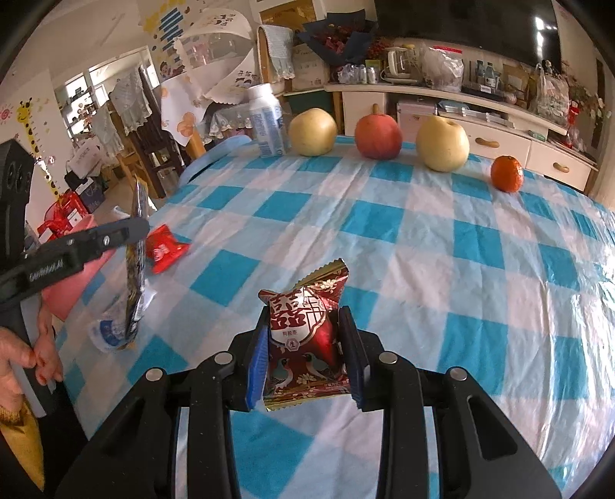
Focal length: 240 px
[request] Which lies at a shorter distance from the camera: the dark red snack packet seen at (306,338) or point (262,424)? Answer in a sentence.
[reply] Of point (262,424) and the dark red snack packet seen at (306,338), the one nearer the lens is the dark red snack packet seen at (306,338).
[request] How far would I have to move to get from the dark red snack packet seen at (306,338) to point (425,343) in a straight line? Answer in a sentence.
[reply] The actual distance between the dark red snack packet seen at (306,338) and point (425,343) is close to 3.7 inches.
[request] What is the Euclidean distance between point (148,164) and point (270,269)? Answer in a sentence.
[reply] From point (148,164) to point (270,269) it is 67.3 inches.
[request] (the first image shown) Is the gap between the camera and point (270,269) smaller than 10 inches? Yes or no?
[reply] yes
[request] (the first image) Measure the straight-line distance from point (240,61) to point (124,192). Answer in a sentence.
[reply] distance from point (240,61) to point (124,192) is roughly 78.1 inches
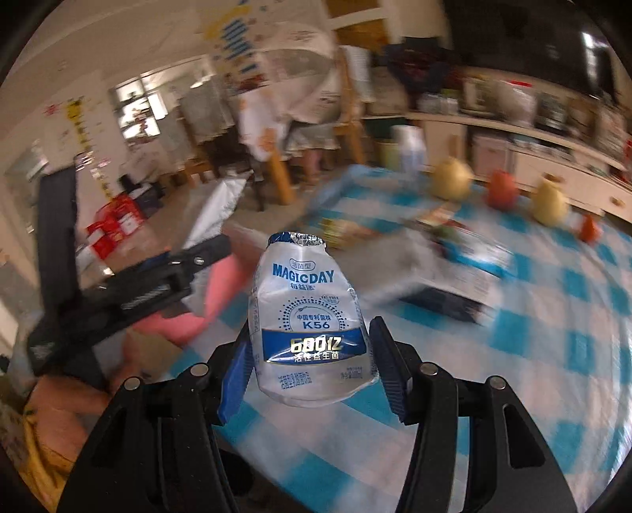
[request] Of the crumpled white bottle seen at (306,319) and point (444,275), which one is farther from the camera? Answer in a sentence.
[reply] Of point (444,275) and the crumpled white bottle seen at (306,319), the camera is farther from point (444,275).
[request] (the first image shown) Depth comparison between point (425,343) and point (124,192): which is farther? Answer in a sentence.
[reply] Comparing point (124,192) and point (425,343), the more distant object is point (124,192).
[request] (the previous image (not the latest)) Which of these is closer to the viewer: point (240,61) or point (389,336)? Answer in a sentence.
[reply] Between point (240,61) and point (389,336), the one more in the foreground is point (389,336).
